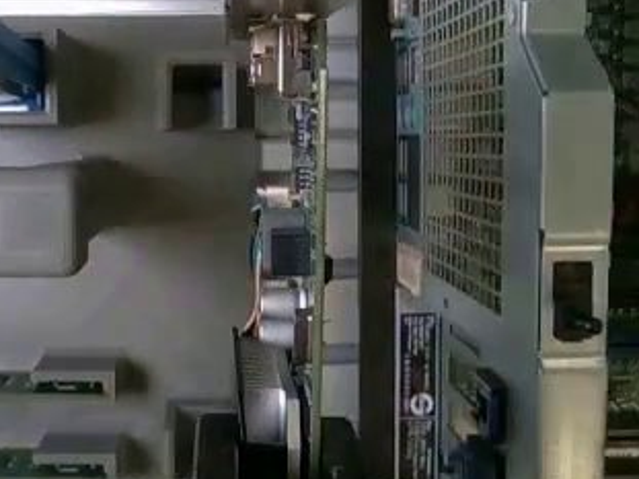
> Depth ordering question: the gpu @ (294, 295) in front of the spot at pixel (498, 42) relative to the camera?
Yes.
> What is the depth value of the spot at pixel (194, 352)? No need to be exact.
36 centimeters.
> Find out if the spot at pixel (105, 432) is farther than 70 centimeters from the camera
No.
> Calculate the distance from the gpu @ (294, 295) to the spot at pixel (596, 467). No need to be exact.
10 centimeters.
